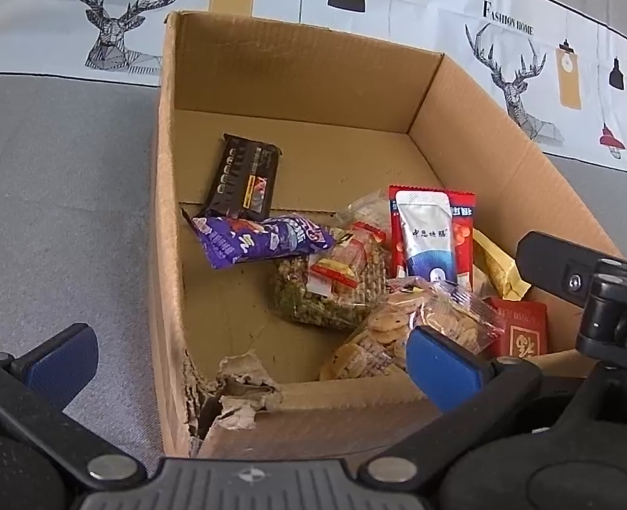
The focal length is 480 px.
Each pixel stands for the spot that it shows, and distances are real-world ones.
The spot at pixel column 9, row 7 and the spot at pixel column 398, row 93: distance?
511 mm
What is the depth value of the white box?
no white box visible
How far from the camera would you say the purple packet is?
246 mm
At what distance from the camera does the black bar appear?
366 mm
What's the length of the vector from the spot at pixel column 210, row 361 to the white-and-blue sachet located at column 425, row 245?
159 mm
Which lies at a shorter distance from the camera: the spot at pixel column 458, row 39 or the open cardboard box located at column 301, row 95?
the open cardboard box located at column 301, row 95
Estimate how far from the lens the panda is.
not in the image
